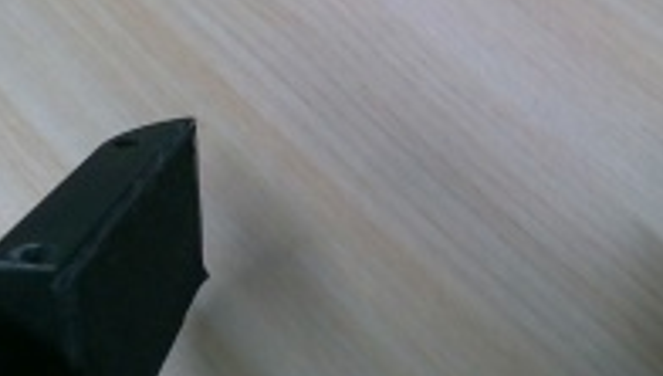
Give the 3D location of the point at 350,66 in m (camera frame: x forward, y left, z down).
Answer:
(0.125, -0.003, -0.021)

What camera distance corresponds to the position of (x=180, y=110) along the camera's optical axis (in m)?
0.124

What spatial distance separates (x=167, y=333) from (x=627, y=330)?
64 millimetres

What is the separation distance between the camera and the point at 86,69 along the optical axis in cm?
12.8

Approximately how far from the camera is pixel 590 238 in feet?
0.361

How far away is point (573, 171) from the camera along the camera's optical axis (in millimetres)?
114

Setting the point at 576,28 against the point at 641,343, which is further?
the point at 576,28

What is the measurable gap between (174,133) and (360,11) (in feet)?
0.182

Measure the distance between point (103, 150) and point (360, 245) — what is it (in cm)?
4.4

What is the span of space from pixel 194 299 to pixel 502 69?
62 millimetres

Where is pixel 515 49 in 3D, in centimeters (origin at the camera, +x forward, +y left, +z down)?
(12.3, -3.2, -2.4)

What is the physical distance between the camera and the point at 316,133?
0.393 ft

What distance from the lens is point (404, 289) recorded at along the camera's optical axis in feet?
0.359

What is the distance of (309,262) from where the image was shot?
112mm

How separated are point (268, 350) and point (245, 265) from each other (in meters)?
0.013

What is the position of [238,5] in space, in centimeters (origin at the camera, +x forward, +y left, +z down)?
(13.1, 1.7, -3.3)

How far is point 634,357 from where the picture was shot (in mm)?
103

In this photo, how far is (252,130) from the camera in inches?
4.77
